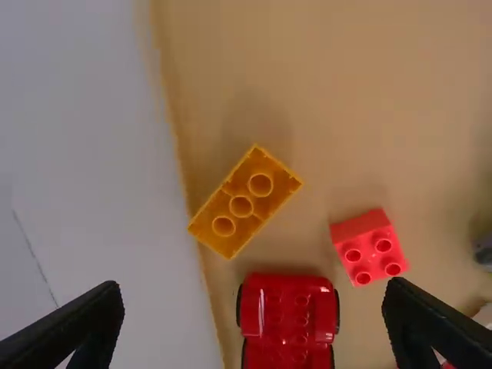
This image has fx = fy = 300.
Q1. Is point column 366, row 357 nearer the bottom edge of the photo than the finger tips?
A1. Yes.

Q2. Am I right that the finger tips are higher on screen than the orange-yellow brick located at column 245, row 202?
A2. No.

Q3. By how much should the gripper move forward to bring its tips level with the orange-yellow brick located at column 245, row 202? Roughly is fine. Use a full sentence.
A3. Only counting the approach direction, the orange-yellow brick located at column 245, row 202 is forward of the fingertip plane by 7 cm.

